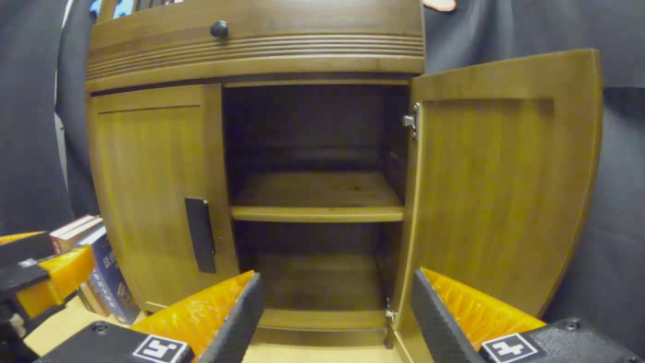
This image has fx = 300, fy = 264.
Depth check: is the spot at pixel x=305, y=189 in front of the spot at pixel x=474, y=362 from the camera's point of view? Return a boolean. False
Give the 3D distance separating the spot at pixel x=126, y=241 and the spot at pixel x=319, y=203. In millimeters, please. Number only. 390
How far back from the lens is the spot at pixel x=126, y=241 in millimeters? Number only. 477
Can you tell me whether the spot at pixel x=319, y=203 or the spot at pixel x=443, y=86 is closer to the camera? spot at pixel x=443, y=86
If I'm looking through this camera, how far away is the spot at pixel x=391, y=62 in millimeters? Number only. 375
Estimate the camera's range to the spot at pixel x=108, y=78. In millimeters, please. Number only. 369
The spot at pixel x=108, y=78 from the spot at pixel x=443, y=86, distance in millimeters? Number only. 509
